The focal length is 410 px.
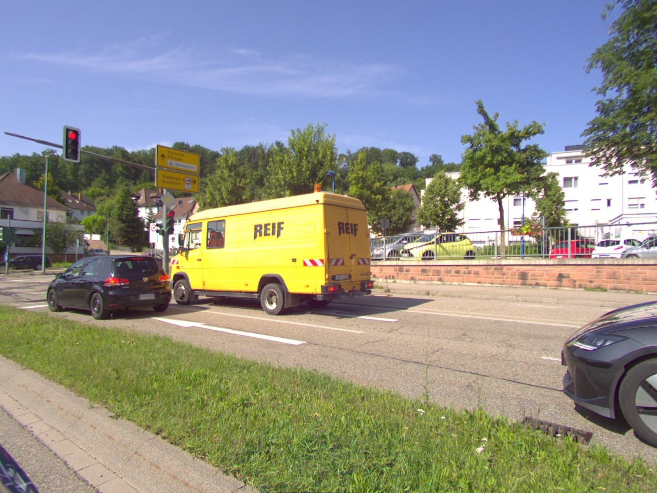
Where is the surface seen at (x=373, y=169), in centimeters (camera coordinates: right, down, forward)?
(304, -504, 2772)

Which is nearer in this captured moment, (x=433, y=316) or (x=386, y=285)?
(x=433, y=316)

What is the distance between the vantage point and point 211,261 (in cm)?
1100

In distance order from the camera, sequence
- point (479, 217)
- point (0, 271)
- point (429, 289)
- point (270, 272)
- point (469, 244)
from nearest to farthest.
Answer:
point (270, 272) → point (429, 289) → point (469, 244) → point (0, 271) → point (479, 217)

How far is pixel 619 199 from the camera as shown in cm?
4784

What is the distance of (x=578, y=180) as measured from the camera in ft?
163

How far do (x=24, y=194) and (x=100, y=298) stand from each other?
57943mm

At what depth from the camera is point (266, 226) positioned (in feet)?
32.8

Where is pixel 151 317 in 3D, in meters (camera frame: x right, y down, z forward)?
(-4.18, 1.64, 9.57)

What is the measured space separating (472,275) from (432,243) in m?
2.06

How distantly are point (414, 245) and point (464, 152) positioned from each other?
4.45m

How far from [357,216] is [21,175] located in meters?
62.6

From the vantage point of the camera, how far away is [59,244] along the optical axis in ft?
158

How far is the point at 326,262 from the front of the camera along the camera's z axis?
29.0 ft

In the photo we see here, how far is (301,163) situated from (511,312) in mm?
15331

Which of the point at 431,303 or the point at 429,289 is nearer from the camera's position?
the point at 431,303

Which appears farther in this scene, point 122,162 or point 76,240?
point 76,240

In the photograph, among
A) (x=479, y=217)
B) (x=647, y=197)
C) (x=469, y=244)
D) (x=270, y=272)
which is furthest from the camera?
(x=479, y=217)

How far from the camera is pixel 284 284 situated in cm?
1125

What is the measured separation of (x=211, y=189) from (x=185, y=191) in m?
13.1

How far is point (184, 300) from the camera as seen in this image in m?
11.7

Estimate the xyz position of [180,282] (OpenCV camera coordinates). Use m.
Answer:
(-4.33, 1.04, 11.86)

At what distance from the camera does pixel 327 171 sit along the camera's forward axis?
71.3 ft
